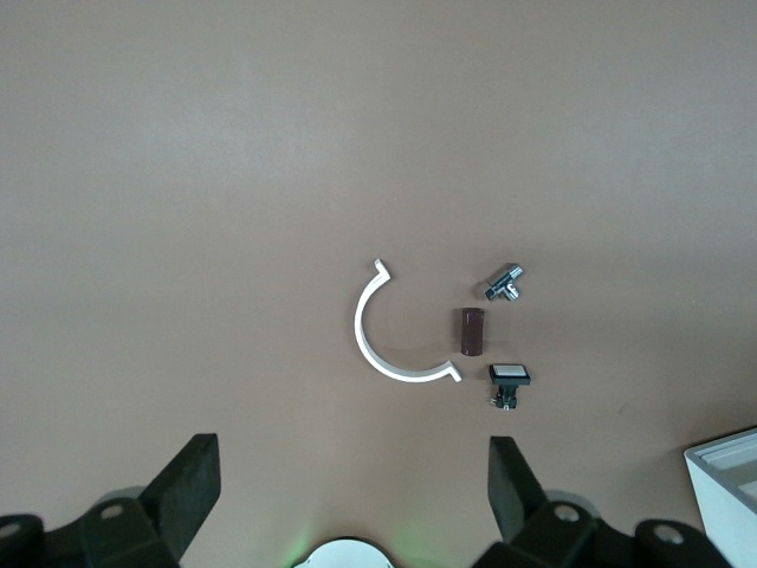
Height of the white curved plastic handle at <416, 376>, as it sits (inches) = 1
